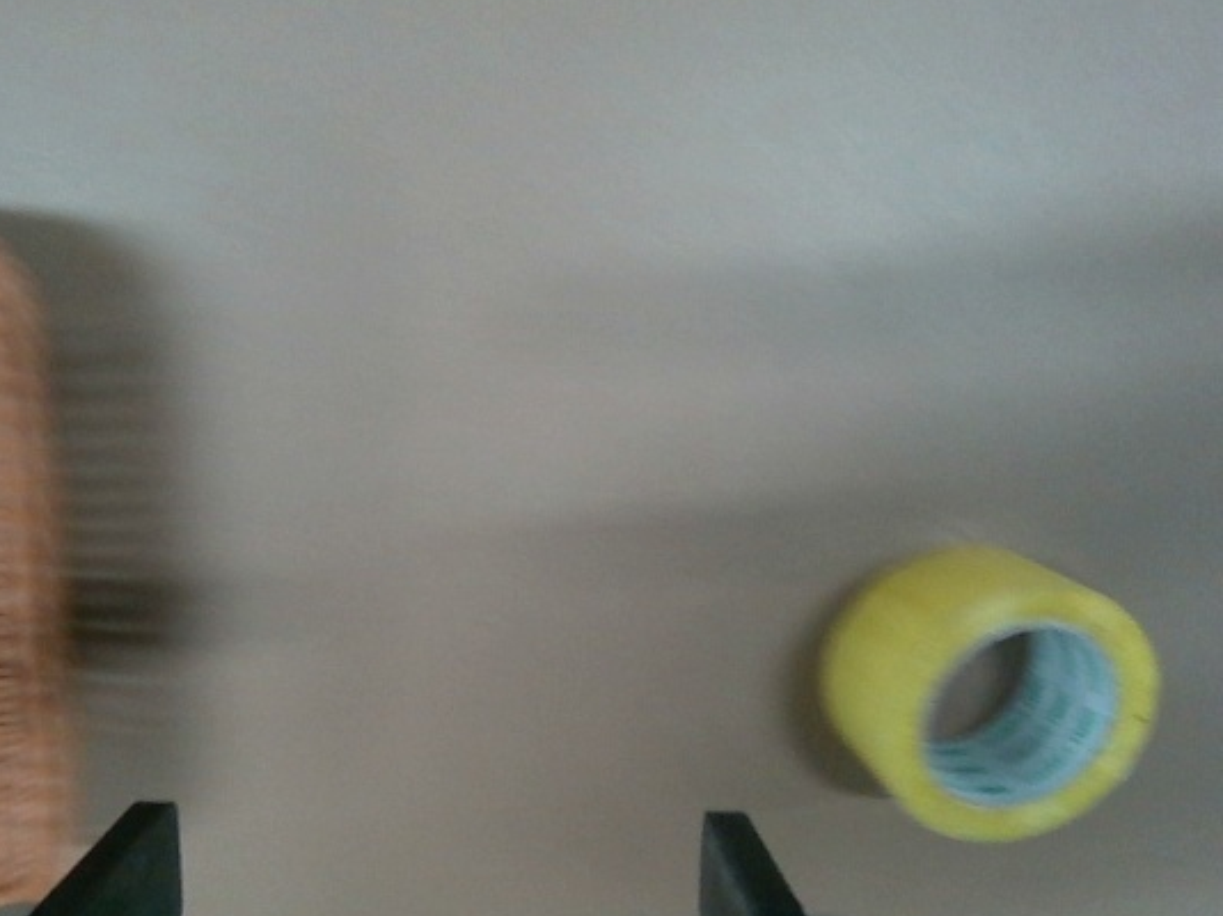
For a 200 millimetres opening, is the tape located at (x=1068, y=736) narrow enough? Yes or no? Yes
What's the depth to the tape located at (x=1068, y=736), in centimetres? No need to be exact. ~35 centimetres
